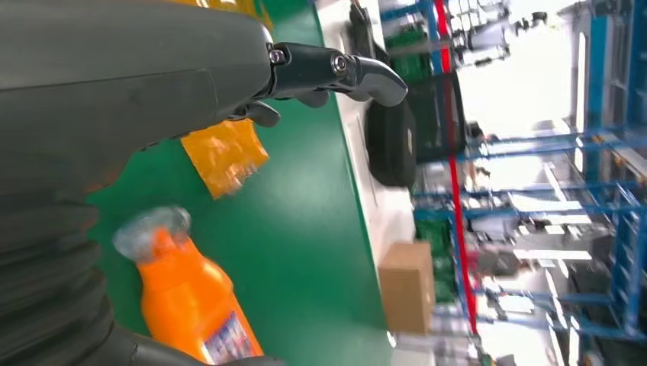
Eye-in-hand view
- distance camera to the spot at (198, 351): 25.6cm.
